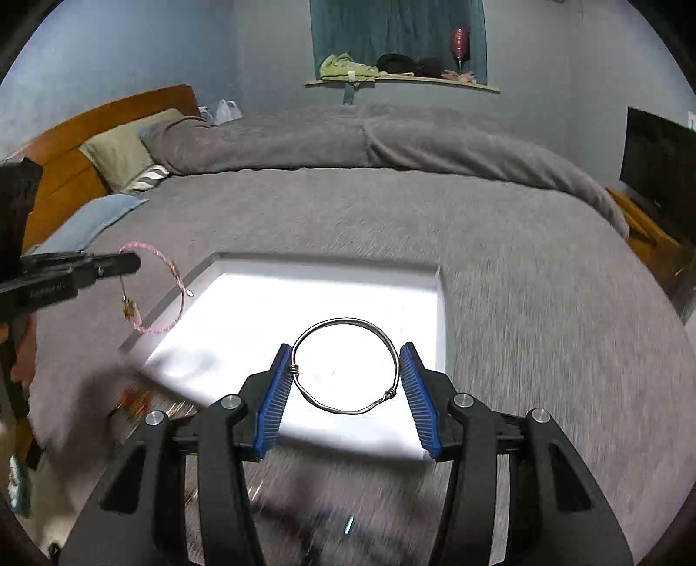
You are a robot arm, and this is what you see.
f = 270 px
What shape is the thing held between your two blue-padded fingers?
It is a round, open ring.
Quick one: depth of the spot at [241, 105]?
The camera is 194.0 centimeters from the spot at [241, 105].
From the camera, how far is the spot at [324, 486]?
Approximately 14.1 centimeters.
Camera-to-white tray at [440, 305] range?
It's roughly 23.4 centimeters from the lens.
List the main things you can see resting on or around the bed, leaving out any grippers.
pillows, blanket, white tray, bracelets, television
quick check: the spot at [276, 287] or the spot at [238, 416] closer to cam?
The spot at [238, 416], it seems.
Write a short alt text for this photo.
Two grippers holding bracelets over a grey bed
